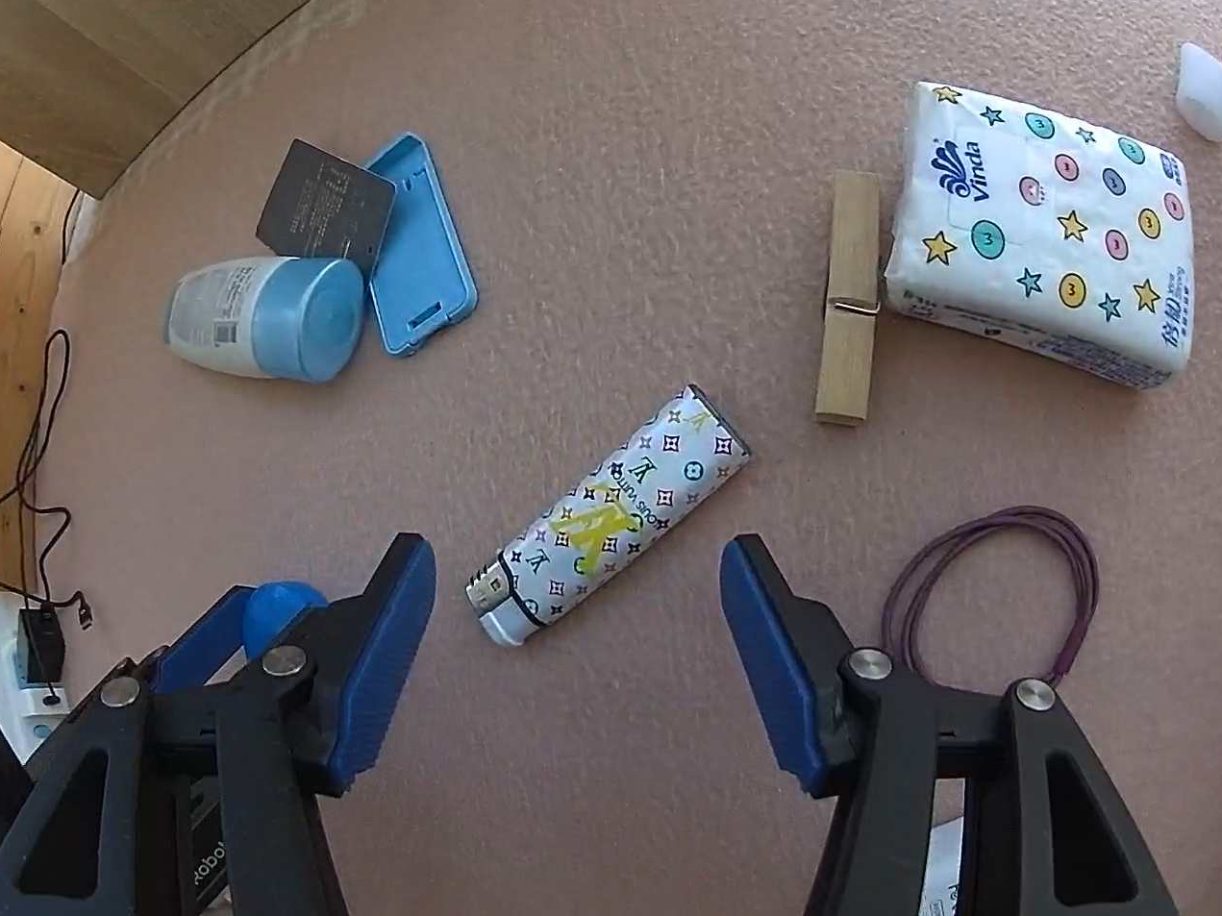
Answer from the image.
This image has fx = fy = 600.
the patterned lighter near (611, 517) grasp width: 21mm
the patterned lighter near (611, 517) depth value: 134mm
